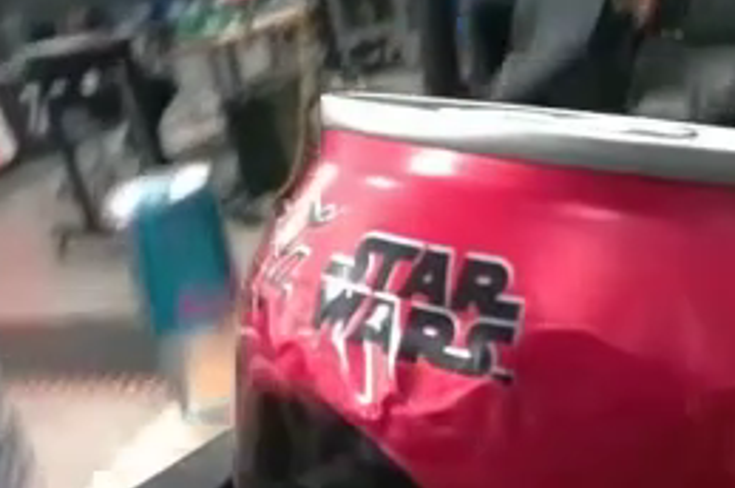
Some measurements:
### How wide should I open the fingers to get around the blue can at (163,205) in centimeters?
Somewhere near 4.6 centimeters.

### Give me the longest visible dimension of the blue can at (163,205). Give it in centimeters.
I'd guess 7.9 centimeters.

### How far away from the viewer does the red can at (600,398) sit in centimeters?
It's roughly 6.3 centimeters from the lens.

